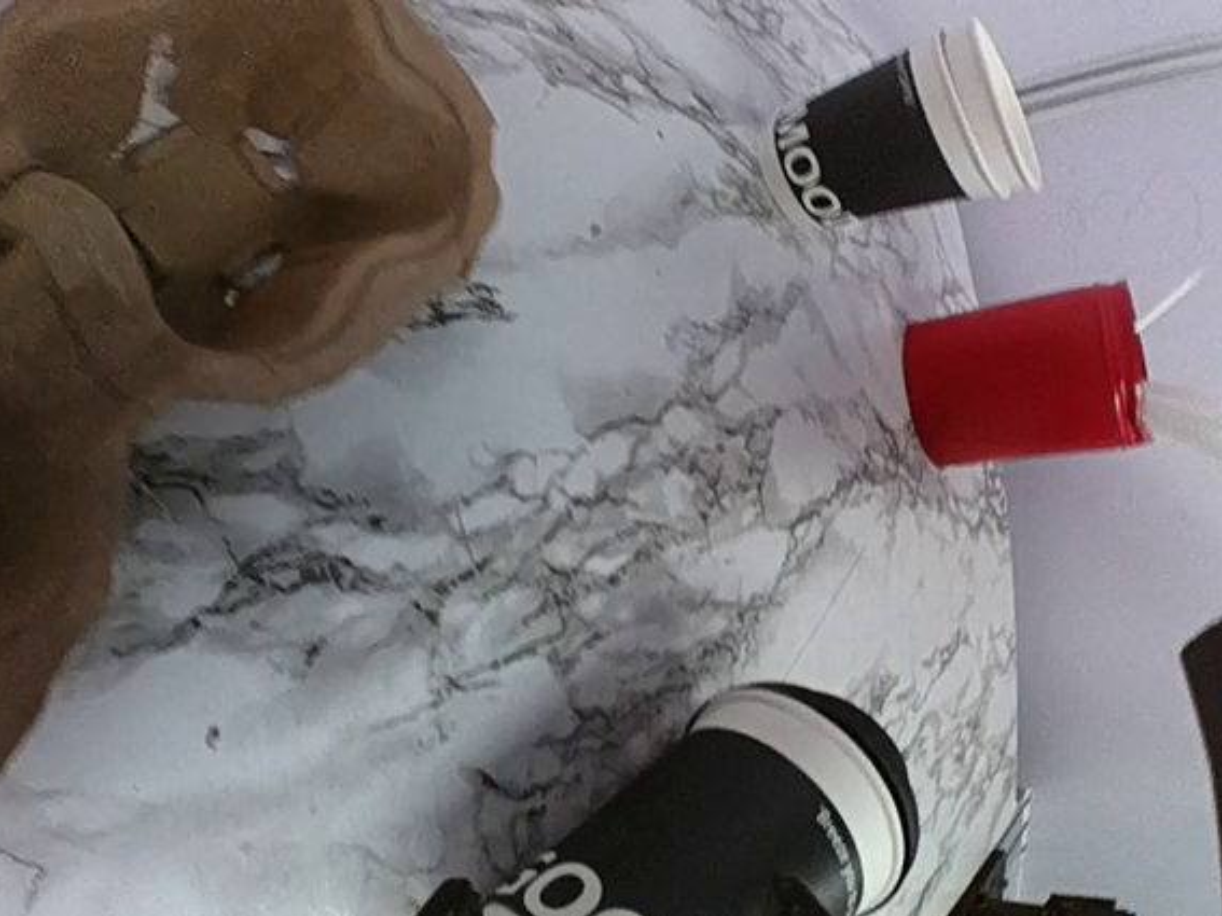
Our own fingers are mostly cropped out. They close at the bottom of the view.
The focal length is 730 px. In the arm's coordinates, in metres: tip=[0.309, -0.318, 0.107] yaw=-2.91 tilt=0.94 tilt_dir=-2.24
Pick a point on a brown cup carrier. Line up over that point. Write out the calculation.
Brown cup carrier: pixel (220, 231)
Where the gripper would land: (328, 783)
Gap right in the image ≈ -0.035 m
Gap up in the image ≈ 0.131 m
Image right, in the arm's axes = (cos(yaw), sin(yaw)) = (cos(-2.91), sin(-2.91)) = (-0.973, -0.230)
Image up, in the arm's axes = (-sin(yaw), cos(yaw)) = (0.230, -0.973)
Move = gap right × image right + gap up × image up = -0.035 × (-0.973, -0.230) + 0.131 × (0.230, -0.973) = (0.064, -0.119) m
New position = tip + move = (0.309, -0.318) + (0.064, -0.119) = (0.373, -0.437) m
Distance to move = √(0.064² + (-0.119)²) = 0.135 m
Lined up before the move (within 0.02 m)? 0.135 ≥ 0.02, so no
